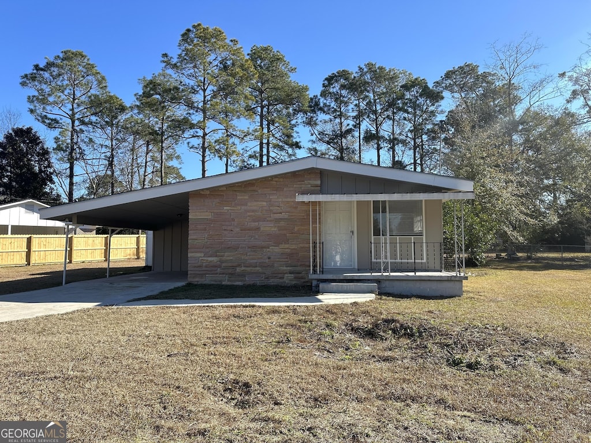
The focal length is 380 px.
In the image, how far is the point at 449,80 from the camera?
2917 cm

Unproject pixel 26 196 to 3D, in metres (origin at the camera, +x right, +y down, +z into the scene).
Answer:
(-22.29, -2.08, 31.48)

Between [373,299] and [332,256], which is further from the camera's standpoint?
[332,256]

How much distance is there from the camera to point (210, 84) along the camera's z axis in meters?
24.0

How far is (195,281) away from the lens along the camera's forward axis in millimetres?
10438

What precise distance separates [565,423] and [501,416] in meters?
0.44

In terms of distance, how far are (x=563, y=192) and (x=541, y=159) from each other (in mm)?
2430

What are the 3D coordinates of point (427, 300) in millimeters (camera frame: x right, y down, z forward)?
(2878, 1732, 8281)

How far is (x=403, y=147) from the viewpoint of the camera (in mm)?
29828

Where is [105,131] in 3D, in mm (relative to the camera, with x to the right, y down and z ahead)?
(-15334, -7259, 30688)

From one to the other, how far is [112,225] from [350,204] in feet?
30.2

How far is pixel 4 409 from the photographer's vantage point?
2996 mm

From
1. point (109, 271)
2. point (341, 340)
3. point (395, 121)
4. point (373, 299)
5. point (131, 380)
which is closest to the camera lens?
point (131, 380)

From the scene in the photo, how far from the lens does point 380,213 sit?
33.9ft

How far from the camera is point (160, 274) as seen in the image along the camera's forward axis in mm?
15203

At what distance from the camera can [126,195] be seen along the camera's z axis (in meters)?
9.82

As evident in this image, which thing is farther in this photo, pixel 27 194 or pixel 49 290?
pixel 27 194

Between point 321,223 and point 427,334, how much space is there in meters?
5.39

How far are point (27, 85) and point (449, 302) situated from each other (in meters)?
30.4

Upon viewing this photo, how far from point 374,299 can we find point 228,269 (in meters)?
4.11

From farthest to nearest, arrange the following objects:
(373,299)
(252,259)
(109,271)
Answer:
(109,271) → (252,259) → (373,299)

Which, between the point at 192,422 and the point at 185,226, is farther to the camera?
the point at 185,226

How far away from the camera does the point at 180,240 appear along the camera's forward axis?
56.5 ft
